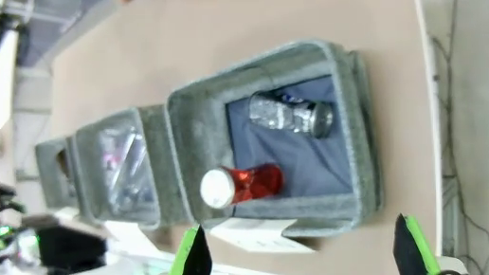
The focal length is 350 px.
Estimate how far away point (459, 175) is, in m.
1.138
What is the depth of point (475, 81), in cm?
109.5
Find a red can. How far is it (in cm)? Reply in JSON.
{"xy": [225, 186], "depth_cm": 41.7}
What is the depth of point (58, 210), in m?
0.862
